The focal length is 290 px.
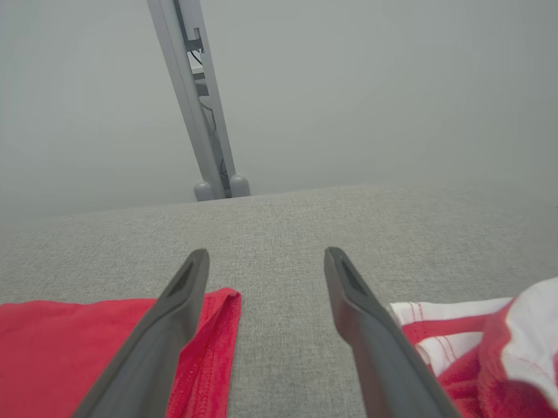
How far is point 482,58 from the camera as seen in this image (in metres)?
0.49

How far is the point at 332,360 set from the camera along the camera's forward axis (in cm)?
15.2

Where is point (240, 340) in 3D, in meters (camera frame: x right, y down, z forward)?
(-0.023, 0.080, 0.165)

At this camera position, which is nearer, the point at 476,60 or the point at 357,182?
the point at 476,60

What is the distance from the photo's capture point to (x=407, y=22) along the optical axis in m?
0.46

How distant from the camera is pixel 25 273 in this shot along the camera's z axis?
230 mm

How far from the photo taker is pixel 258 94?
1.695 feet

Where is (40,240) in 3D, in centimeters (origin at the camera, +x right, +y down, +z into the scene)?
(-24.7, 3.2, 27.7)

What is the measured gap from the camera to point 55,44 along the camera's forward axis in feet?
1.46

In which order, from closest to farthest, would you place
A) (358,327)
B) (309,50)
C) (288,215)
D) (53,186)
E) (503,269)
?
(358,327), (503,269), (288,215), (309,50), (53,186)

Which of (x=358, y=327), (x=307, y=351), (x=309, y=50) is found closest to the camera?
(x=358, y=327)

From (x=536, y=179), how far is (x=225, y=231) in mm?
705

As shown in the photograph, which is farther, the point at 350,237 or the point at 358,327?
the point at 350,237

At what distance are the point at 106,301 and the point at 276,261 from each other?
12.7 cm

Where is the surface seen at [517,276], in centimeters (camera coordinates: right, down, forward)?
(16.3, 4.6, 19.5)

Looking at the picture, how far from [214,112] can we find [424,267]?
0.45m

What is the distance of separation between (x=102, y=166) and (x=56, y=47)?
0.684 feet

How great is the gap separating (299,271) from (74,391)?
0.15m

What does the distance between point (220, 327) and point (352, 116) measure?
476mm

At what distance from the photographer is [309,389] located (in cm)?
14.0

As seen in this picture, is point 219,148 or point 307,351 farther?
point 219,148

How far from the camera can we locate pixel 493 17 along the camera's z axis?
454mm

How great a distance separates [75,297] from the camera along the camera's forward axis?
0.20 metres
